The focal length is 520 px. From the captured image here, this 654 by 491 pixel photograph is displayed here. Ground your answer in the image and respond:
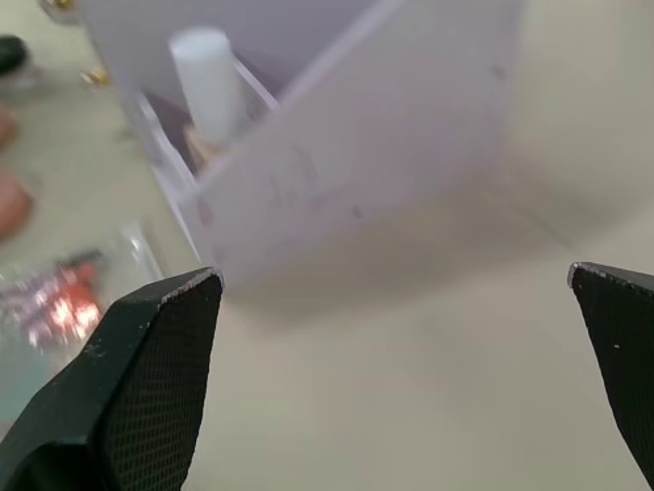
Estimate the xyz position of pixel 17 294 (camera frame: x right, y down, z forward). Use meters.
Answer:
(-0.165, 0.026, 0.286)

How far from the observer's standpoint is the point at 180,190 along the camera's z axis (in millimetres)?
259

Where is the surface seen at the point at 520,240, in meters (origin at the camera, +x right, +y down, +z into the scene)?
(0.106, -0.003, 0.280)

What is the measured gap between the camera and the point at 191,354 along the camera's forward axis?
8.3cm

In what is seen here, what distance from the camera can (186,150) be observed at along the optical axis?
0.27 metres

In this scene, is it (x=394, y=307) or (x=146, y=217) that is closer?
(x=394, y=307)

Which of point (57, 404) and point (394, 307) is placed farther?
point (394, 307)

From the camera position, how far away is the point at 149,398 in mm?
67

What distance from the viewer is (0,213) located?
31.8cm

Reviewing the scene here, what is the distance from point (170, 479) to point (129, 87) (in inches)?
10.49

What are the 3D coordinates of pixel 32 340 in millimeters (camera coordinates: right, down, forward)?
(-145, 47, 264)

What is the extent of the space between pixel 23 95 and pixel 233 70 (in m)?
0.30

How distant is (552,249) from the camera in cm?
27.3

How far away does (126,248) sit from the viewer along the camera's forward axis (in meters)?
0.30

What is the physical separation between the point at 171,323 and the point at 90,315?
0.22m

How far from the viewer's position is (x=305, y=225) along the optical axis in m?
0.27

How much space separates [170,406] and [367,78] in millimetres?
188

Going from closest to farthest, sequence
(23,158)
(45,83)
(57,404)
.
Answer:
(57,404)
(23,158)
(45,83)

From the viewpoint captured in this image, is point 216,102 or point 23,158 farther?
point 23,158

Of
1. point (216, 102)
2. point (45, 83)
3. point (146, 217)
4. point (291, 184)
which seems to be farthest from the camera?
point (45, 83)

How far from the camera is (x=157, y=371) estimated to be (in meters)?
0.07

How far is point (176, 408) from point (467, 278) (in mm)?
213
